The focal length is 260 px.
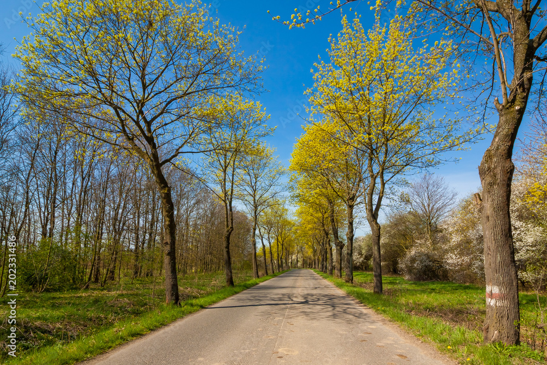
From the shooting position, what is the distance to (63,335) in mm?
5949

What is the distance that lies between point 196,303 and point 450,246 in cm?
1774

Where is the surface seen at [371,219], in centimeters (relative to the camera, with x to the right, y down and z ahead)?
(457, 172, 1218)

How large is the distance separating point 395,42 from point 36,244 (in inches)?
766

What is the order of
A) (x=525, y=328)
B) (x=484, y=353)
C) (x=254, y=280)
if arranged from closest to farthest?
(x=484, y=353)
(x=525, y=328)
(x=254, y=280)

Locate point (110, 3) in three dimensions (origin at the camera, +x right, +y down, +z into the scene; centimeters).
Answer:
(-478, -524, 762)

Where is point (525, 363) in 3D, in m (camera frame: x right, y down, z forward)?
(3.54, 2.55, 3.66)

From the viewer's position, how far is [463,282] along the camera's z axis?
745 inches

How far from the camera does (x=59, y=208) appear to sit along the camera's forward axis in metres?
16.5

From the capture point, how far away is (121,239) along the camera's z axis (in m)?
13.0

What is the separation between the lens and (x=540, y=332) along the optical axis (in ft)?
17.8

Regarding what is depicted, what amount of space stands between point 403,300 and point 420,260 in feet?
42.5

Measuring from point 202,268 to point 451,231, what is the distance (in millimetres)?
26769

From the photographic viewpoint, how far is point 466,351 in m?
4.22

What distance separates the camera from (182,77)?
9281 mm

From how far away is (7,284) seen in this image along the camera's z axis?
404 inches

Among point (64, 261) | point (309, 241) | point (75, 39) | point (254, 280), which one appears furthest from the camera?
point (309, 241)

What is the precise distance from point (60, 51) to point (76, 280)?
12415 millimetres

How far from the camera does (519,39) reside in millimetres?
4930

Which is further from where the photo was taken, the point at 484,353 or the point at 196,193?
the point at 196,193

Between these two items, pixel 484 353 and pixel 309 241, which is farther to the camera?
pixel 309 241

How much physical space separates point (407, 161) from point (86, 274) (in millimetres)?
19566
